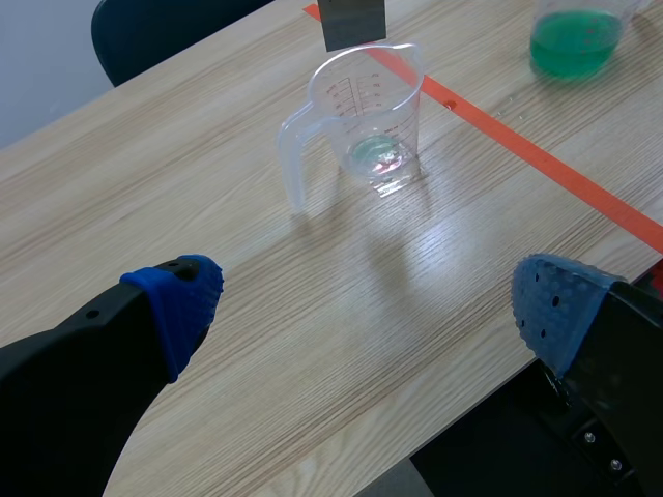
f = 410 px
How far back from the lens is the spot at pixel (204, 403)?
~299 mm
Along the optical axis, what's the offset from the spot at pixel (277, 280) to the spot at pixel (558, 480)?
~71 mm
Of the two, the spot at pixel (471, 289) and the spot at pixel (566, 422), which one is farther back?
The spot at pixel (566, 422)
Is the spot at pixel (166, 297) nearer to the camera than the spot at pixel (572, 29), or the other way round?
The spot at pixel (166, 297)
How far from the spot at pixel (204, 403) is the spot at pixel (277, 280)?
~110 mm
Can you estimate how far the spot at pixel (572, 29) is from the spot at pixel (558, 480)?
~437 mm
